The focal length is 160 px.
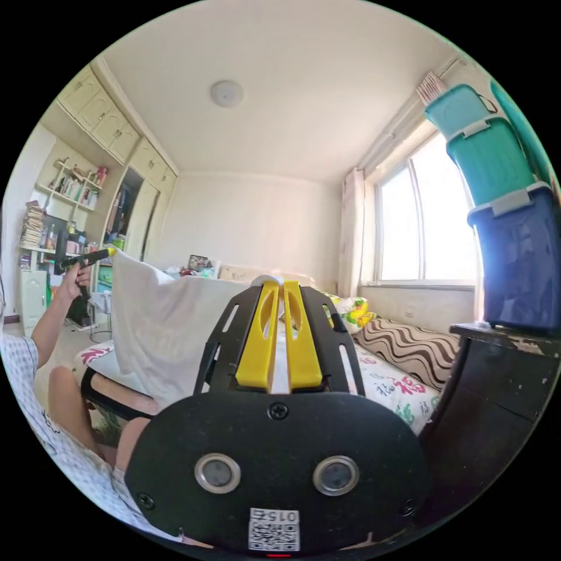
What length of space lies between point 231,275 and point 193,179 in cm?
230.2

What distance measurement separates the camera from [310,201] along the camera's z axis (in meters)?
2.858

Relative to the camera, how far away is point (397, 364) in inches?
31.09

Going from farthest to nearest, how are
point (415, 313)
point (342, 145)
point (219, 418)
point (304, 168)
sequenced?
point (304, 168)
point (342, 145)
point (415, 313)
point (219, 418)

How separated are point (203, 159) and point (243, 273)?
2.414 m

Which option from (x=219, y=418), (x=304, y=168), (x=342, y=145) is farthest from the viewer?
(x=304, y=168)

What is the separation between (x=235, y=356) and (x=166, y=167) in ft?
13.097

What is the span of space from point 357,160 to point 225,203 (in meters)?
2.483

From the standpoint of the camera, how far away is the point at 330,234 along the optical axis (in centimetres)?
285.9

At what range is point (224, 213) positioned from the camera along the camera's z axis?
2.799 meters

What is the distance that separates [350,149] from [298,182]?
1.220m

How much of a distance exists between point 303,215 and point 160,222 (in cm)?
284.7

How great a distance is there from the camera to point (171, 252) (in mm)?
2725

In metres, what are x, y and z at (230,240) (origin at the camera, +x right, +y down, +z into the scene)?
(-0.918, -0.778, 2.801)

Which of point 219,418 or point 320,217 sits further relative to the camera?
point 320,217

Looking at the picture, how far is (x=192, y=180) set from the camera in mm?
2774

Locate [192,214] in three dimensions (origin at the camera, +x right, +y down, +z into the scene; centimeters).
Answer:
(-174.2, -134.8, 277.2)

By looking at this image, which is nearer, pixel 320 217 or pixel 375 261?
pixel 375 261

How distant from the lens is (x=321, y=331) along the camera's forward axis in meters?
0.078

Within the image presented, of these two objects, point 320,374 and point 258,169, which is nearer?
point 320,374

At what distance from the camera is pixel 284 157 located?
92.57 inches

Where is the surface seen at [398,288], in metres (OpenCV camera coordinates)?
(1.141, 0.044, 1.359)

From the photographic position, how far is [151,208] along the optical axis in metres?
2.299
